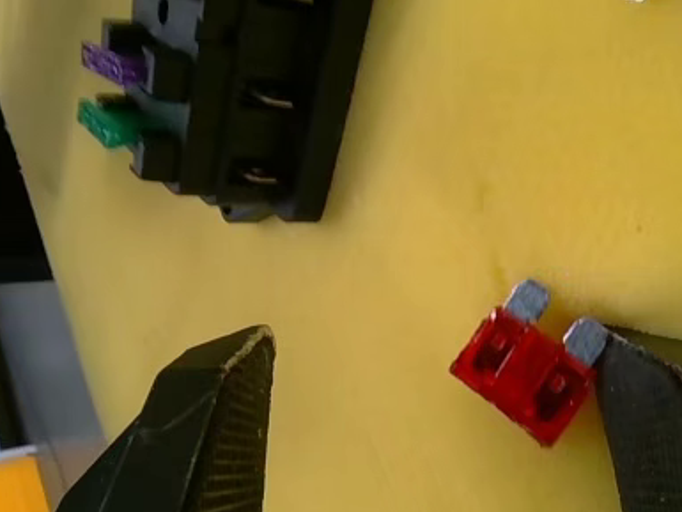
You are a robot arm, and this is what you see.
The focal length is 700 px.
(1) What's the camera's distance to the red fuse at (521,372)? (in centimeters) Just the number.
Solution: 9.5
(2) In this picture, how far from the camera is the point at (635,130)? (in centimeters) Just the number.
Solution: 8.8
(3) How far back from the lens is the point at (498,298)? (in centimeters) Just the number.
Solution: 10.7
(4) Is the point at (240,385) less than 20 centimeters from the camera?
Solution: Yes
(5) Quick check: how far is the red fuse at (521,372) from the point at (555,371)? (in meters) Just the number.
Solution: 0.005
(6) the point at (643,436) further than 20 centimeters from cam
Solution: No
